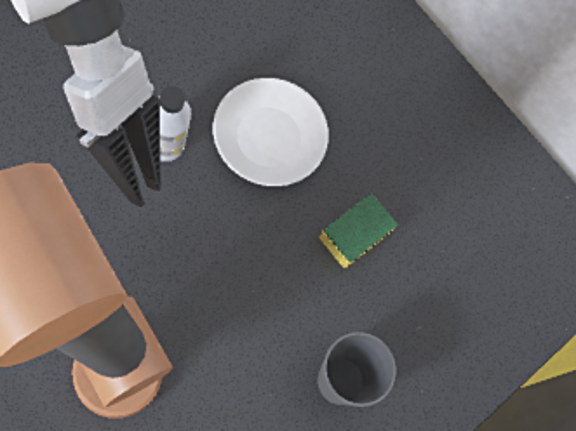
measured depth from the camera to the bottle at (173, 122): 4 ft.
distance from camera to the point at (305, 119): 4 ft.
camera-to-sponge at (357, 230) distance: 4 ft.
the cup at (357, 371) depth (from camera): 4 ft.
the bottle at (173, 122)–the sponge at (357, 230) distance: 1 ft.
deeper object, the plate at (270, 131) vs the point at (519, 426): The point at (519, 426).
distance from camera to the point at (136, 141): 3 ft.
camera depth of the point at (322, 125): 4 ft.
